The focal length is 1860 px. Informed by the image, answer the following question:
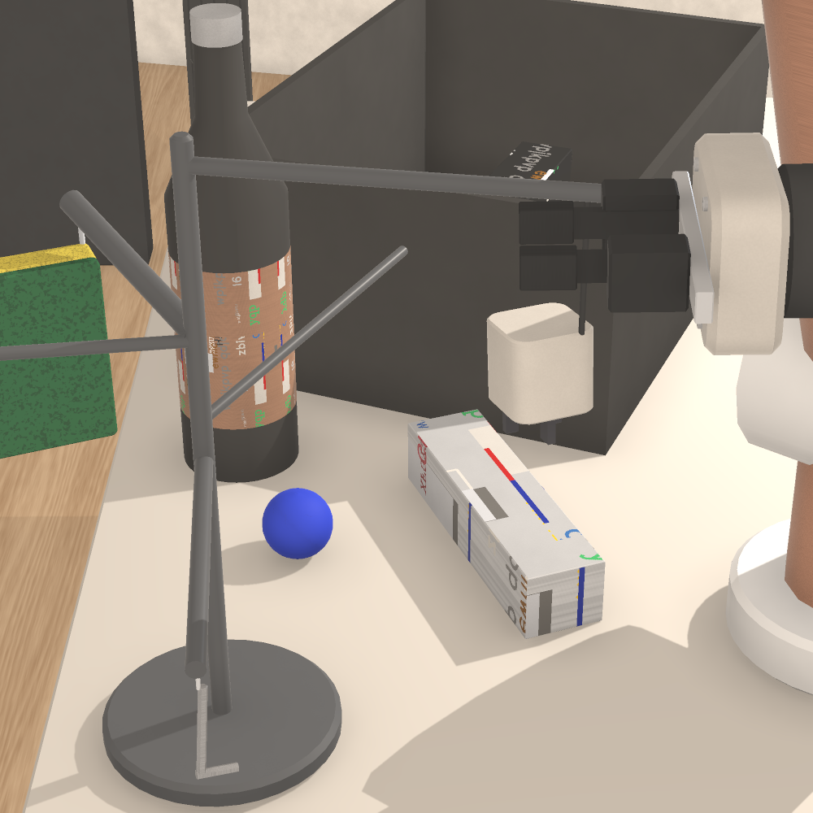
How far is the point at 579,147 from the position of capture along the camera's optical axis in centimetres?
156.6

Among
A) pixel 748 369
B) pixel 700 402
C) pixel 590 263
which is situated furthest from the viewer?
pixel 700 402

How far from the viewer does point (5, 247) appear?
3.40m

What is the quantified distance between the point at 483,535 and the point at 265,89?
10.682 feet

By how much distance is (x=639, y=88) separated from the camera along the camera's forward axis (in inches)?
59.83

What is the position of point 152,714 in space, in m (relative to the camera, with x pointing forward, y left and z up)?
(0.977, 0.134, -0.162)

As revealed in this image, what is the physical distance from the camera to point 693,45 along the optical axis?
1484mm

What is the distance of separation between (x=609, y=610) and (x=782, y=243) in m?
0.50

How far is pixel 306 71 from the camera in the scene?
54.02 inches

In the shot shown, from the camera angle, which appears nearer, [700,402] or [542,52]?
[700,402]

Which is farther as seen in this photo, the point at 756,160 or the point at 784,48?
the point at 784,48

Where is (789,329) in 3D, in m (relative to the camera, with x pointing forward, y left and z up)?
(0.955, -0.197, 0.040)

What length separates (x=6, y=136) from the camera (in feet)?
10.80

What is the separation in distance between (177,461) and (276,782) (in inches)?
13.26

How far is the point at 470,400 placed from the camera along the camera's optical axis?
1248 mm

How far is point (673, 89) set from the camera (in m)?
1.51

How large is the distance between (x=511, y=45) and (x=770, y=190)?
969 millimetres
